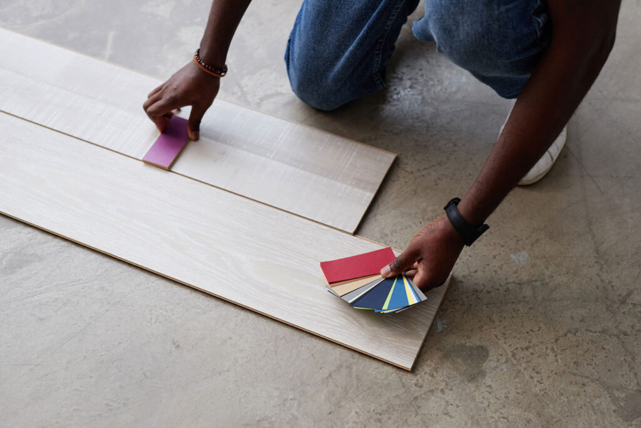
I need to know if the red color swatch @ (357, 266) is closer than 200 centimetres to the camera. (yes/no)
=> yes
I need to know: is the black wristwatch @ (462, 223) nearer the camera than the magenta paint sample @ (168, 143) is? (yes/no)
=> yes
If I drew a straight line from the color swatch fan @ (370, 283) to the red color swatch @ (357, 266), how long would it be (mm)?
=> 39
